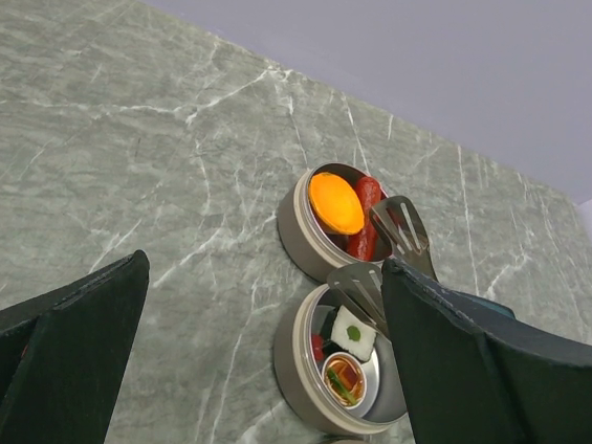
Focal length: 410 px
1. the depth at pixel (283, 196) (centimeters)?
Roughly 42.5 cm
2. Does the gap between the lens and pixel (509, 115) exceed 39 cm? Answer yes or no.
Yes
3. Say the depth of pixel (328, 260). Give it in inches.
Roughly 14.1 in
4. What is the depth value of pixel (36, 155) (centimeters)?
Roughly 30.8 cm
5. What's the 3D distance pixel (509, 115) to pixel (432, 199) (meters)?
Roughly 0.223 m
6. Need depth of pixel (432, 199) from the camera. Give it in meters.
Roughly 0.571 m
